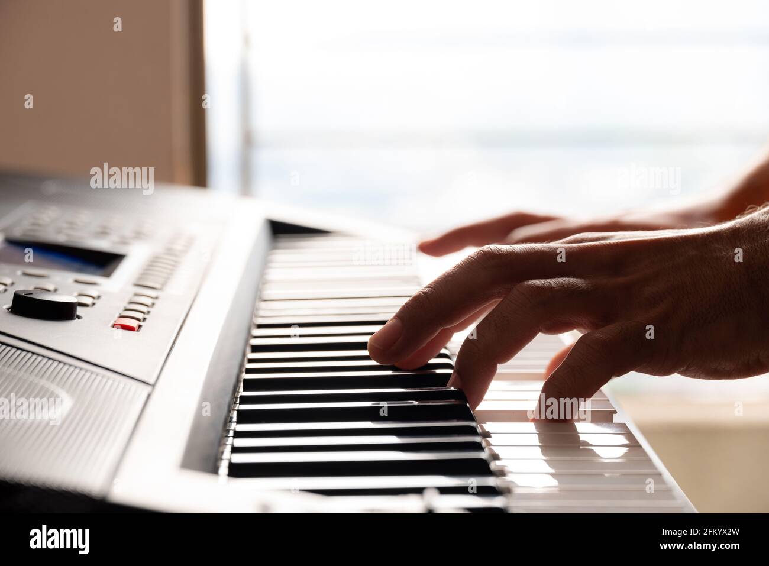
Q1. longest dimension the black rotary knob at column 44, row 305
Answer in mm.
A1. 26

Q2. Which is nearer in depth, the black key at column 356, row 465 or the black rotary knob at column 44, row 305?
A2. black key

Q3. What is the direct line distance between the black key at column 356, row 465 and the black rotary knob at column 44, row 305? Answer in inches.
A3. 6.0

